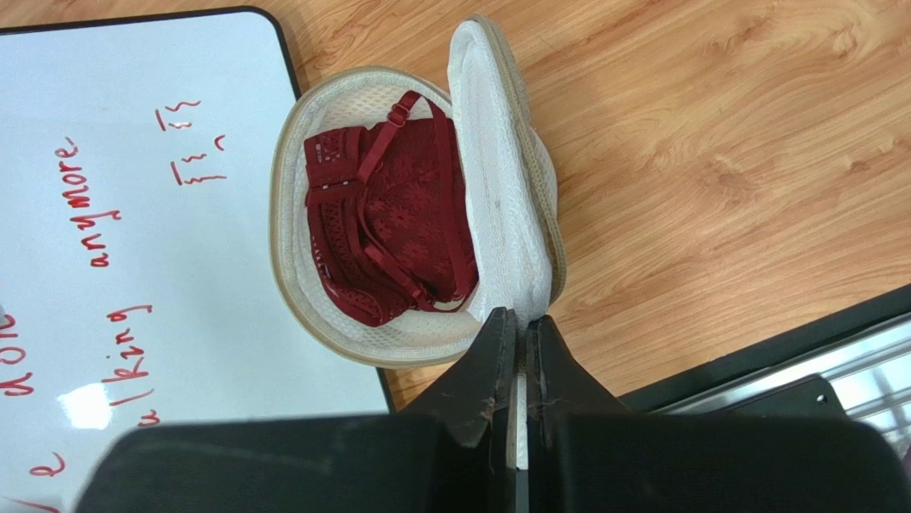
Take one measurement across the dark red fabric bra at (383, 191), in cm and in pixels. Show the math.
Real span ≈ 11.2 cm
Edges: (372, 127), (404, 310)
Span in pixels = √((404 - 372)² + (310 - 127)²) = 186 px
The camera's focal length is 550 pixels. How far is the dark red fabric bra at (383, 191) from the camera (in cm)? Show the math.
Distance from the camera = focal length · real span / span in pixels = 550 · 11.2 / 186 = 33.1 cm
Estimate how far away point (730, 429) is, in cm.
3.4
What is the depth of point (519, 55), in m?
0.43
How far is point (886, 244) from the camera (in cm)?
36.3
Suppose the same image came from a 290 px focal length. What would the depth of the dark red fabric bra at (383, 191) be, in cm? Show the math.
Distance from the camera = focal length · real span / span in pixels = 290 · 11.2 / 186 = 17.5 cm
